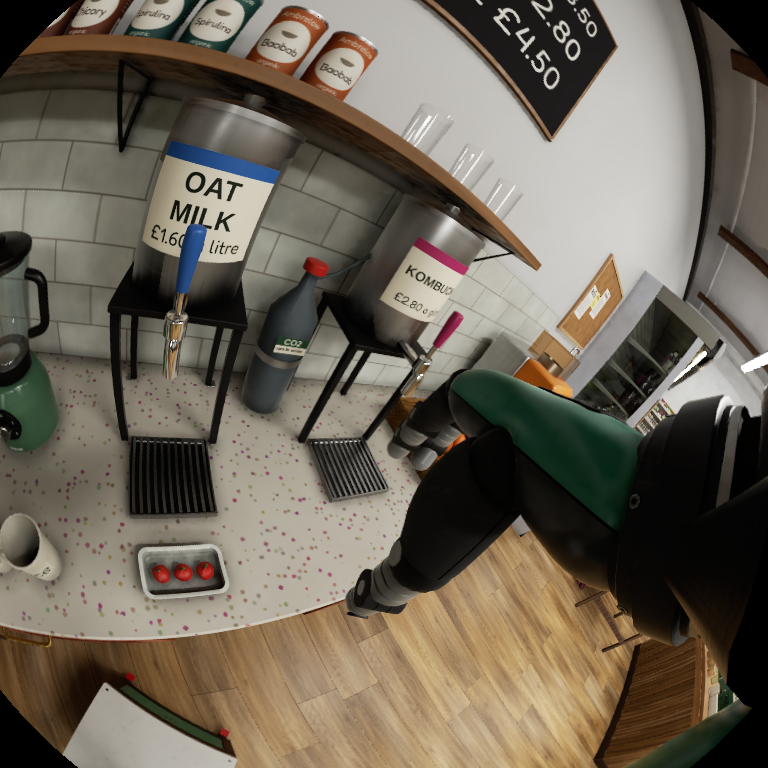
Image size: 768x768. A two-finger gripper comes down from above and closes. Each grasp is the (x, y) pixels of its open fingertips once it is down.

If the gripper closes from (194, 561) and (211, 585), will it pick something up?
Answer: Yes

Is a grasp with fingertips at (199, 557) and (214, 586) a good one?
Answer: Yes

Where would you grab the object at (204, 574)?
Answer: [[199, 559], [210, 585]]

